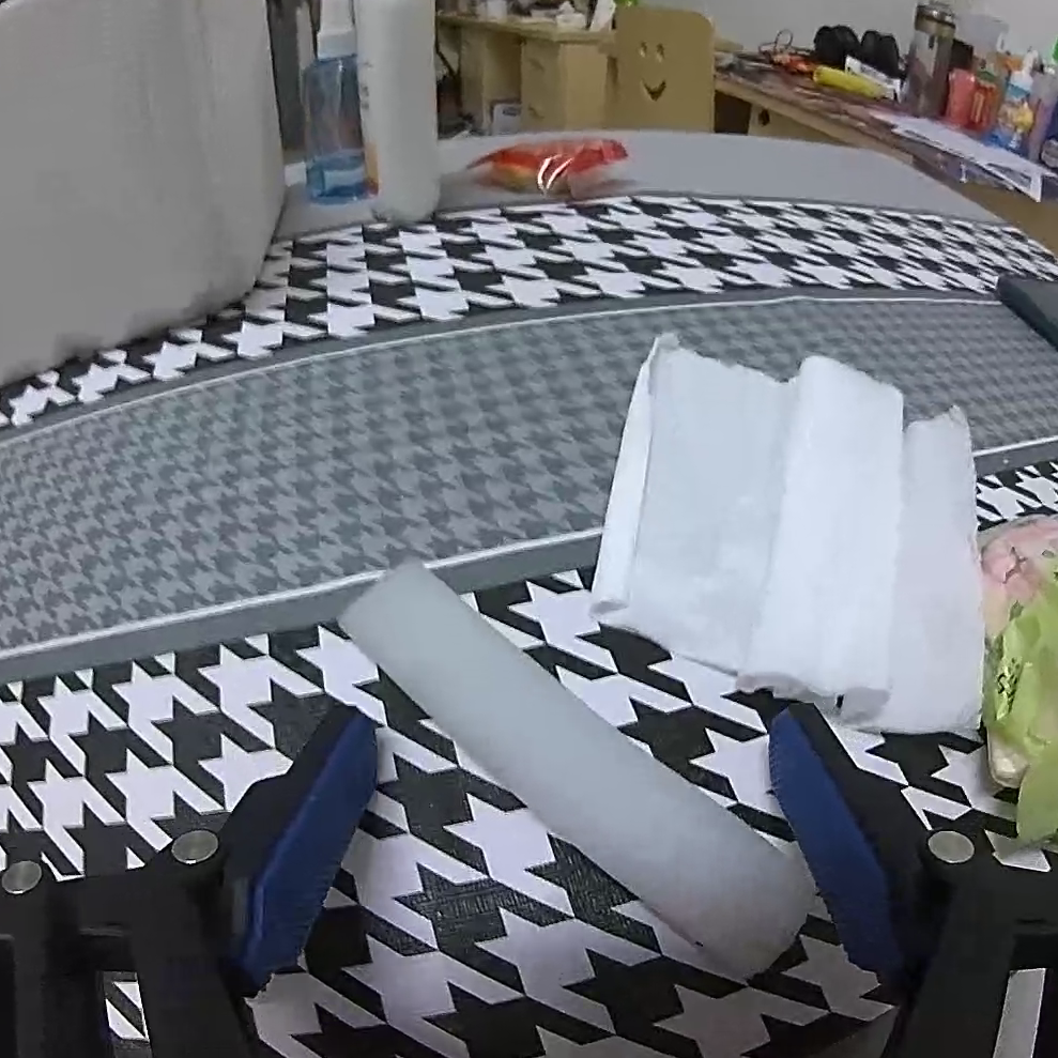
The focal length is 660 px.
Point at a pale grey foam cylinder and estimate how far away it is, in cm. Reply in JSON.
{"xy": [567, 757], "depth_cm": 11.4}
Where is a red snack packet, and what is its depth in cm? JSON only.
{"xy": [551, 164], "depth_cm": 31.4}
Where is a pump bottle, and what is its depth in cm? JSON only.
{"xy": [396, 62], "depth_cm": 23.3}
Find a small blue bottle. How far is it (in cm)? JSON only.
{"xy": [337, 126], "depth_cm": 29.4}
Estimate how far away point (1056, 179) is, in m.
0.666
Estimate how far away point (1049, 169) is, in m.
0.711
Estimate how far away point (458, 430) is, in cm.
18.7
